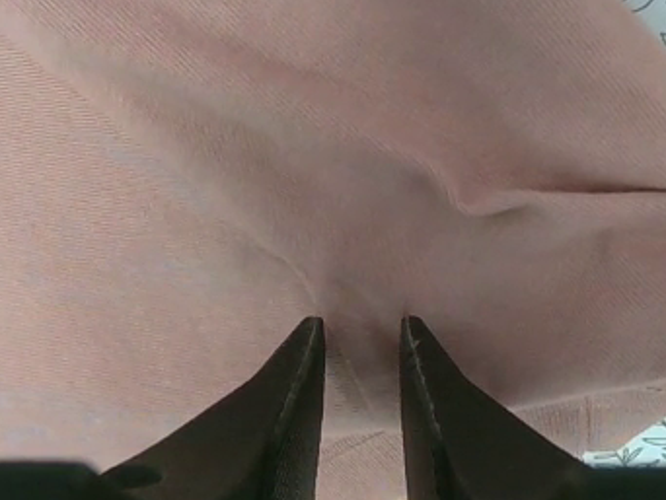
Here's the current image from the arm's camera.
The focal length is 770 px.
Where along the depth axis is the pink cloth at (147, 61), counting from the camera? I need it in centimetres. No need to be exact. Leave out the unit. 13
Relative to the gripper, how far over to the left or right is the pink cloth at (147, 61)? I need it in centimetres. No need to be exact. Leave out the unit. Count right as positive. -4
